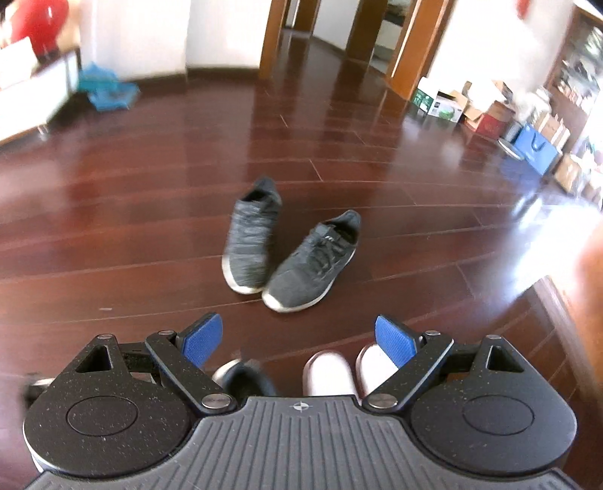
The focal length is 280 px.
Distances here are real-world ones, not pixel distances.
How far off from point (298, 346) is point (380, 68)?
2833 mm

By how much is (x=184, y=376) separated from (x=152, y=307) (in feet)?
1.554

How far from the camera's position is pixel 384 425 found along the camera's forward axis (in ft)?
0.171

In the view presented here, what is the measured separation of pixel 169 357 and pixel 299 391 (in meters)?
0.408

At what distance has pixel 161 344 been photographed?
0.084 m

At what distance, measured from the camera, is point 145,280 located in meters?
0.496

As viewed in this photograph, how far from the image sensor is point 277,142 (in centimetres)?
90.3

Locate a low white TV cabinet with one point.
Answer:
(26,109)

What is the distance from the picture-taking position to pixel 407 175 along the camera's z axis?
947 mm

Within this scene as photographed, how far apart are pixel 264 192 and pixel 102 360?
0.546 meters

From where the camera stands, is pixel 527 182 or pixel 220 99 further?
pixel 527 182

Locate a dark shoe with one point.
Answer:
(245, 379)

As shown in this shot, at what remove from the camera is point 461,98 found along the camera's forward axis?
1608mm

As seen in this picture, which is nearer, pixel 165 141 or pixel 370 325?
pixel 370 325

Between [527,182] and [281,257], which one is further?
[527,182]

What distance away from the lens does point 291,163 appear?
32.80 inches

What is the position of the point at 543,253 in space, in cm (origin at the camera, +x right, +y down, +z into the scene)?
(104.1, 0.0, 88.9)

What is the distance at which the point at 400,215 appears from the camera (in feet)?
2.560

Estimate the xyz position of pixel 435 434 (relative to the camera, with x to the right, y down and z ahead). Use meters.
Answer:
(0.029, 0.039, 0.047)

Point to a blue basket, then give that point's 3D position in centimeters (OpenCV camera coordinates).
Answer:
(107, 92), at (-91.1, -75.1, 90.9)
